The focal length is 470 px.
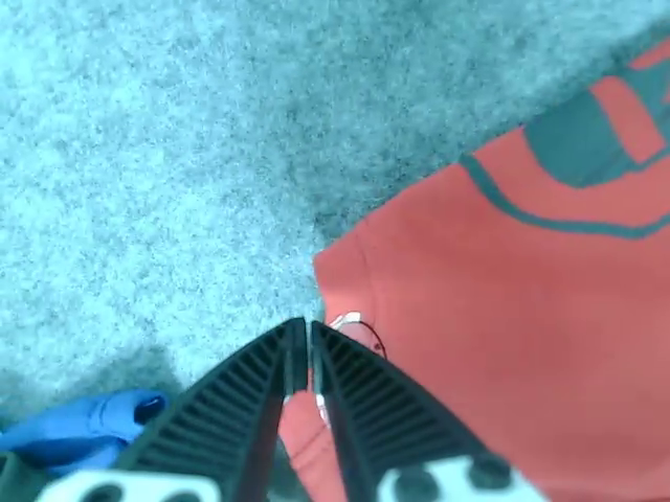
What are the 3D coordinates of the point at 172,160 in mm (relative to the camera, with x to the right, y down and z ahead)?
(-51, -29, 151)

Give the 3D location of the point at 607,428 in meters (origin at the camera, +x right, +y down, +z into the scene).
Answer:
(0.087, 0.056, 0.150)

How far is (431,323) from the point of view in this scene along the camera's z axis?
5.82 inches

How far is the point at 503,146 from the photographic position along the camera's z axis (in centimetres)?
14.3

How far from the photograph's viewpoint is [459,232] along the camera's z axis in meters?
0.142

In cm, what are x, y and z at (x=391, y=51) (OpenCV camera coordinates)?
(1.7, -5.9, 14.0)

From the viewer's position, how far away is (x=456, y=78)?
0.464ft

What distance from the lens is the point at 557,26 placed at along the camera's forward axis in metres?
0.137

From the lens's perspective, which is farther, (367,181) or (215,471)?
(367,181)

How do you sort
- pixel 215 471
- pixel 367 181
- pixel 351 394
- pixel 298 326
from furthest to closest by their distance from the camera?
pixel 367 181
pixel 298 326
pixel 351 394
pixel 215 471

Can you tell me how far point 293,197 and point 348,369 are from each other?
6.4 centimetres

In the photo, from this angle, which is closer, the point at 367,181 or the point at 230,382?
the point at 230,382

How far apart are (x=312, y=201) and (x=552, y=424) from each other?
0.105 meters

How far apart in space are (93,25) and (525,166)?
0.441ft

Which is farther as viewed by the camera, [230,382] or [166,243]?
[166,243]

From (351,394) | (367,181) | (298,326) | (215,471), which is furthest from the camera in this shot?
(367,181)

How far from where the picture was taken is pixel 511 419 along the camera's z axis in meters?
0.152

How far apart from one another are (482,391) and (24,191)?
0.162 meters

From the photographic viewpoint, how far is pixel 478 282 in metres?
0.145

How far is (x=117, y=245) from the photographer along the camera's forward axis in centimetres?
15.9

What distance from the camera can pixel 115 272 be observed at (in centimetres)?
16.1

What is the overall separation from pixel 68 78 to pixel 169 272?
0.067m

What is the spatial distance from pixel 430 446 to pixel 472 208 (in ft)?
0.257
